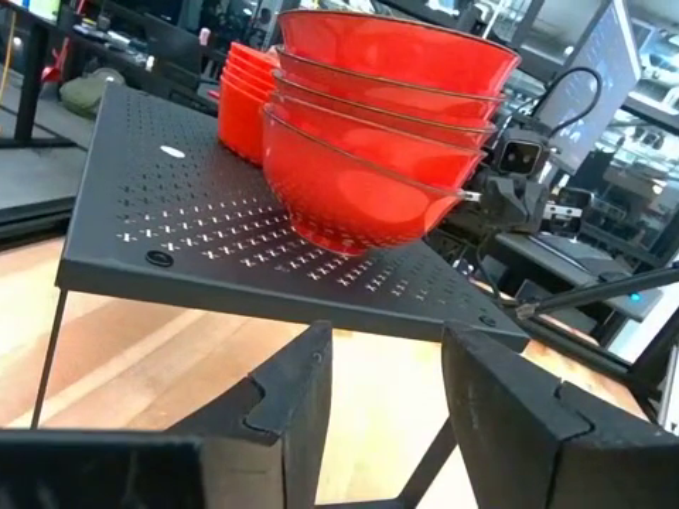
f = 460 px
[request] If you measured straight from the point at 129,413 to the point at 4,92 with a ruler, what would you get?
[reply] 2147 millimetres
[request] If you measured straight from the point at 376,173 to the point at 515,334 with a ruler, what would you get?
[reply] 127 millimetres
[request] If you measured straight from the point at 485,299 to the point at 627,233 with a ruler, what would you get?
[reply] 2736 millimetres
